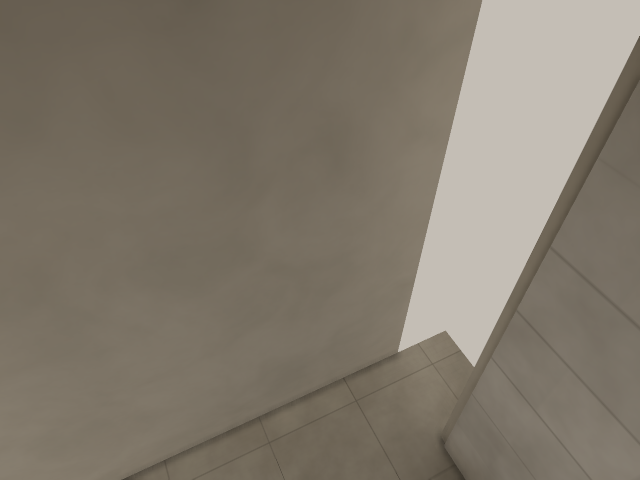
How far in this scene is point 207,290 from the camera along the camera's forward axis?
1.622m

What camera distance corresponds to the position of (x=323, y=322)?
6.965ft

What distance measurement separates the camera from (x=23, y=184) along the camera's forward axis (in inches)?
42.74

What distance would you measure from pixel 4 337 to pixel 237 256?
2.323 feet

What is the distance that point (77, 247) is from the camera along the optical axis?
4.156 ft

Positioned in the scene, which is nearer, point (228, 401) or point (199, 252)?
point (199, 252)

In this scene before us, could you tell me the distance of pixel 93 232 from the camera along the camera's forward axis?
1258mm

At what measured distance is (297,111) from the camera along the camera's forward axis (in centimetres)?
129.0

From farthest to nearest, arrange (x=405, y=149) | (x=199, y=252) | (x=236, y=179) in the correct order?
1. (x=405, y=149)
2. (x=199, y=252)
3. (x=236, y=179)

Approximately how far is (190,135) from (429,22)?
2.345 ft

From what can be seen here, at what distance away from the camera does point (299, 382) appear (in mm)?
2425

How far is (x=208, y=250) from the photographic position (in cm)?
149.5

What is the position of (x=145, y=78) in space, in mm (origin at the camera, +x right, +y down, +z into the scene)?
(-388, -359, 1048)

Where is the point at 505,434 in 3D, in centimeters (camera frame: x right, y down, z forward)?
(71.1, 74.6, 180.6)

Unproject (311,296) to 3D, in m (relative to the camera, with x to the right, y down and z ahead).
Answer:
(-0.035, 0.232, 1.937)

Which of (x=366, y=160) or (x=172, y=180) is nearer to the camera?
(x=172, y=180)

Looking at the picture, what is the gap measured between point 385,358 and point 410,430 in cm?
42.1

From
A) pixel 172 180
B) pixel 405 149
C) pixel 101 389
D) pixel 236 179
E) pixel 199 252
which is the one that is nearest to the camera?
pixel 172 180

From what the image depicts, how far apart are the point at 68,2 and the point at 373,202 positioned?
109.9cm

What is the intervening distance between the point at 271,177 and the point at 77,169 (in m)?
0.519

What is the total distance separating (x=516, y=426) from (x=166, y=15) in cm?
171.3

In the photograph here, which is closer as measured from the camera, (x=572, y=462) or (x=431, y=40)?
(x=431, y=40)

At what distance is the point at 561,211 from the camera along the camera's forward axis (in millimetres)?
1227
